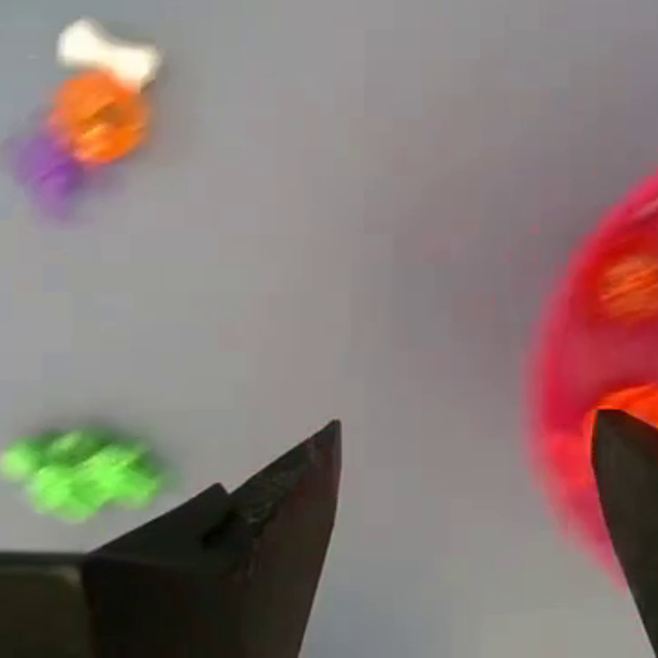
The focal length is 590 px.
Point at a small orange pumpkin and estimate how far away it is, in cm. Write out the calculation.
Pixel: (97, 119)
Opposite edges: (64, 83), (130, 149)
Span in the image = sqrt((130 - 64)^2 + (149 - 83)^2) = 93 px
Actual span: about 2.5 cm
Distance = focal length * actual span / span in the image = 590 * 2.5 / 93 = 15.9 cm
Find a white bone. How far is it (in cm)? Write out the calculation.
Pixel: (90, 48)
Opposite edges: (61, 36), (156, 69)
Span in the image = sqrt((156 - 61)^2 + (69 - 36)^2) = 101 px
Actual span: about 2.9 cm
Distance = focal length * actual span / span in the image = 590 * 2.9 / 101 = 16.9 cm
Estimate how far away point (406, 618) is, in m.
0.213
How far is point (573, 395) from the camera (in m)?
0.178
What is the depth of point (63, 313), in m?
0.194
